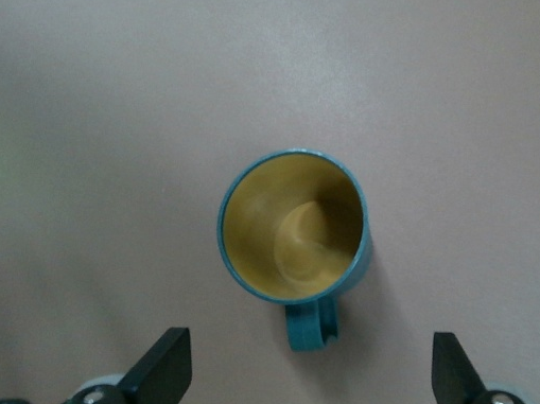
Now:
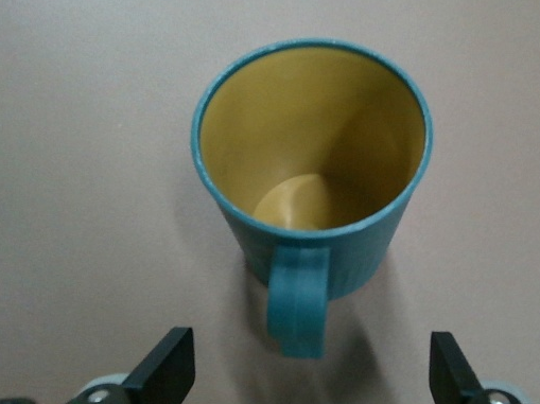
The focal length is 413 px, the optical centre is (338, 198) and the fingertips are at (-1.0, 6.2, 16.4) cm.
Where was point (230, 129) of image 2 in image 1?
[241, 219]
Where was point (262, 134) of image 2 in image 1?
[265, 201]
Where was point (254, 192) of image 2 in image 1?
[269, 236]
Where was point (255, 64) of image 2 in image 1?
[246, 178]
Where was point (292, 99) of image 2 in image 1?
[278, 177]
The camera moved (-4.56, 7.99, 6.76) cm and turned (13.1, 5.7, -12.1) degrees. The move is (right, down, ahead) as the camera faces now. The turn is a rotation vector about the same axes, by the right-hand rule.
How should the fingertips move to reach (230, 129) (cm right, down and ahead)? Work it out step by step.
Match in image 1: (241, 219)
Lens distortion: small
Without the rotation = (241, 219) rotated by (-13.1, -5.7, 12.1) degrees = (180, 291)
Parallax in y = 291 - 129 = 162 px
Pixels from centre = 291 - 198 = 93 px
Depth = (focal length * move down - pixels from centre * move ahead) / parallax = (413 * 7.99 - 93 * 6.76) / 162 = (3299.87 - 628.68) / 162 = 2671.19 / 162 = 16.5 cm
Right of the camera = (x - centre x) * depth / focal length = (230 - 338) * 16.5 / 413 = -4.3 cm
Down from the camera = (y - centre y) * depth / focal length = (129 - 198) * 16.5 / 413 = -2.8 cm
Offset = (right, down, depth) - fingertips = (-4.3, -2.8, 16.5) - (-1.0, 6.2, 16.4) = (-3.3, -9.0, 0.1) cm
Between the fingers? no
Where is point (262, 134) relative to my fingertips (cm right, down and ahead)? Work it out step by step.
Match in image 1: (265, 201)
Lens distortion: small
Without the rotation = (265, 201) rotated by (-13.1, -5.7, 12.1) degrees = (210, 277)
Parallax in y = 277 - 134 = 143 px
Pixels from centre = 277 - 198 = 79 px
Depth = (focal length * move down - pixels from centre * move ahead) / parallax = (413 * 7.99 - 79 * 6.76) / 143 = (3299.87 - 534.04) / 143 = 2765.83 / 143 = 19.3 cm
Right of the camera = (x - centre x) * depth / focal length = (262 - 338) * 19.3 / 413 = -3.6 cm
Down from the camera = (y - centre y) * depth / focal length = (134 - 198) * 19.3 / 413 = -3.0 cm
Offset = (right, down, depth) - fingertips = (-3.6, -3.0, 19.3) - (-1.0, 6.2, 16.4) = (-2.6, -9.2, 2.9) cm
Between the fingers? no
